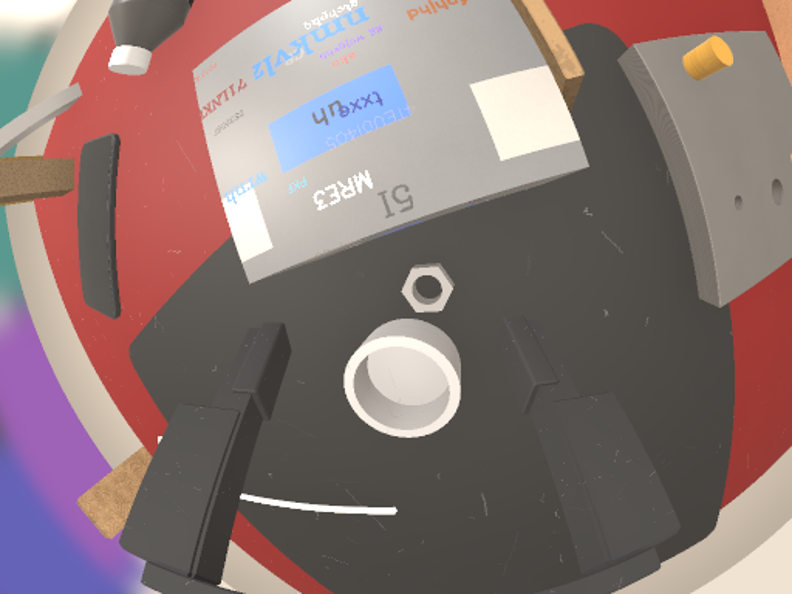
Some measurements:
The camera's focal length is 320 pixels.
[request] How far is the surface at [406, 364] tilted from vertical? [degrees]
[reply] 90
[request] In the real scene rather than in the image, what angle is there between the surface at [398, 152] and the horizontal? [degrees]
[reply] 0
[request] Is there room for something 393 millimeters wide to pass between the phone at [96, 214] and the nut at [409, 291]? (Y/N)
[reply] N
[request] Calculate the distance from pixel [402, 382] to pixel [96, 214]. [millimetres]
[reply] 281
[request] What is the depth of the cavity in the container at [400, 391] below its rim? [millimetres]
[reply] 20
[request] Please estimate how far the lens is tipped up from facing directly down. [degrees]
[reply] 19
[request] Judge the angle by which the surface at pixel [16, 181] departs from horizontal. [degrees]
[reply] 90
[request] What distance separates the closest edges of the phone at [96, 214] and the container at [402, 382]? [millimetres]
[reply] 224
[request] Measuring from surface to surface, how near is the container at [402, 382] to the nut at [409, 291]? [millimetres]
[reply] 6
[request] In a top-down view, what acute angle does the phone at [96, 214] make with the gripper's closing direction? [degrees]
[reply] 81
